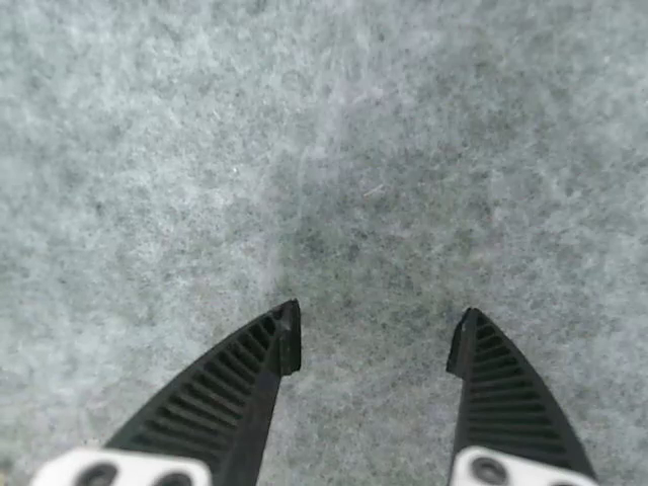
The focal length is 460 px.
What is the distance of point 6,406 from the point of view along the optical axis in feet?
0.44

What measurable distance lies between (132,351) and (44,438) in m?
0.04

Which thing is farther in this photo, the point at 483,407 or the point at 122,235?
the point at 122,235

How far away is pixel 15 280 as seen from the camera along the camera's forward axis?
130mm

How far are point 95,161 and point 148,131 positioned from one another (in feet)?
0.06

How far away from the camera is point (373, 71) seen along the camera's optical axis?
119mm

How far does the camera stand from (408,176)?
0.398ft

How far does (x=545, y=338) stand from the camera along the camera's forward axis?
126 mm

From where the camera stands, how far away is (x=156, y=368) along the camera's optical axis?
0.13 metres

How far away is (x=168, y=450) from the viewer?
0.08 metres

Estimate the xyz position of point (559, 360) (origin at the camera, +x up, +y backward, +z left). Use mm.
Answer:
(-32, -127, -62)

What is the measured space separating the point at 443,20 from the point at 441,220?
0.05 metres

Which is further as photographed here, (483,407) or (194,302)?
(194,302)

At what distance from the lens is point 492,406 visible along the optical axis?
9.1cm

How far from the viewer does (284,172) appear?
0.12 m

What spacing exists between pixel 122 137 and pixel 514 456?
120 mm

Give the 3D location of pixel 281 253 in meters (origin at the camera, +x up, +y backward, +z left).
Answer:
(-0.003, -0.126, 0.015)

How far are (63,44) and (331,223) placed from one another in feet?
0.28

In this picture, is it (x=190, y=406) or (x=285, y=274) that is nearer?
(x=190, y=406)

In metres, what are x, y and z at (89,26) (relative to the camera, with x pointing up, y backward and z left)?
(0.058, -0.121, 0.065)

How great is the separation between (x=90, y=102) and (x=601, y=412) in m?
0.17
